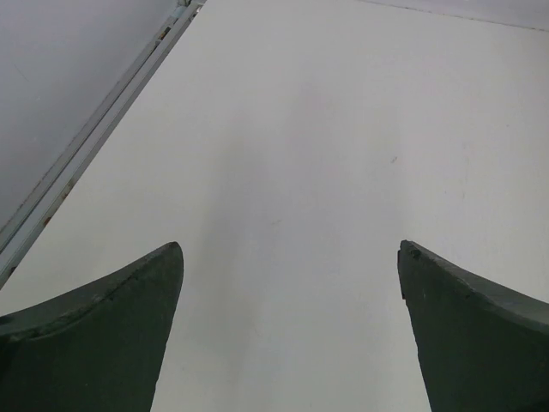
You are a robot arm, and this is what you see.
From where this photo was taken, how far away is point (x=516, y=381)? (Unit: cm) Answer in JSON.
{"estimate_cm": 7.1}
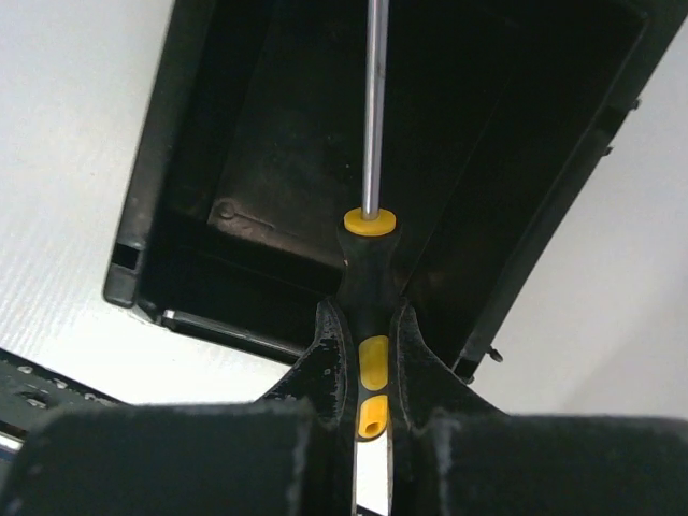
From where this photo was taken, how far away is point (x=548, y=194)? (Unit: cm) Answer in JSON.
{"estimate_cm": 13.1}
